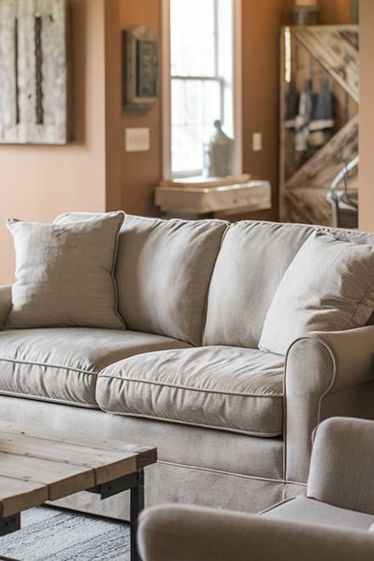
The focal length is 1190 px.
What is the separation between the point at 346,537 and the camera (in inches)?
81.1

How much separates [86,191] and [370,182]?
1.67 meters

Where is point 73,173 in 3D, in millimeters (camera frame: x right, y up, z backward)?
(-629, 591, -6592)

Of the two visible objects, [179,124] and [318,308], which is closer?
[318,308]

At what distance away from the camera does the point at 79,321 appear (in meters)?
4.50

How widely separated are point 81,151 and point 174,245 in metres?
2.21

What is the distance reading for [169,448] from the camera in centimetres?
374

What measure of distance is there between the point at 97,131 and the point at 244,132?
211 centimetres

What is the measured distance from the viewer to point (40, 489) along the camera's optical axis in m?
2.87

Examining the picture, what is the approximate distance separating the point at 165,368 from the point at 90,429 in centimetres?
35

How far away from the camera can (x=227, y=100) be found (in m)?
8.24

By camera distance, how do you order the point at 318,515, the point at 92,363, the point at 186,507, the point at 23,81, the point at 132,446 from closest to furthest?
1. the point at 186,507
2. the point at 318,515
3. the point at 132,446
4. the point at 92,363
5. the point at 23,81

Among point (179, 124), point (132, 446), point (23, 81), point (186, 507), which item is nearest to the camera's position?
point (186, 507)

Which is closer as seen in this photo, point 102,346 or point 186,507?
point 186,507

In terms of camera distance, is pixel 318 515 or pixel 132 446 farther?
pixel 132 446

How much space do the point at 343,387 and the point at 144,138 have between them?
3905 mm

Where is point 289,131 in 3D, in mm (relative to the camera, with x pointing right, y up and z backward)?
(743, 1084, -8625)

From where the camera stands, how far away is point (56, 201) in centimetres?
667

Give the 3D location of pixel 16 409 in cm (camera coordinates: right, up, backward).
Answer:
(-59, -44, -412)

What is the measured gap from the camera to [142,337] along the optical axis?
14.1 feet

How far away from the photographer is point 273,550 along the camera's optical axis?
2082 millimetres

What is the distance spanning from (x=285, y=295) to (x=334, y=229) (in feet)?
1.12

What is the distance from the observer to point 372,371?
357cm
